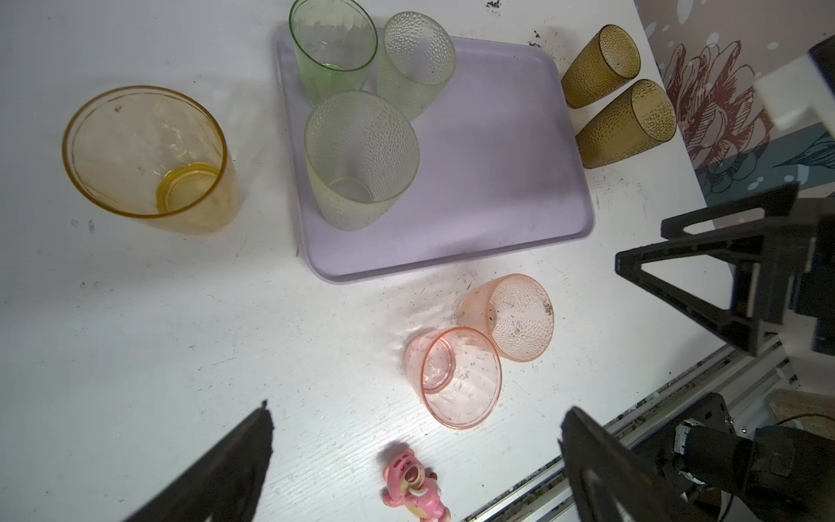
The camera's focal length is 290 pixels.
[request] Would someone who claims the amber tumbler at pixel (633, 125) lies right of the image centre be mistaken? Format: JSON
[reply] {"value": "no"}
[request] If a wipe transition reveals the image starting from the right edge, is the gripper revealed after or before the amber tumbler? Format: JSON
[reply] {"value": "after"}
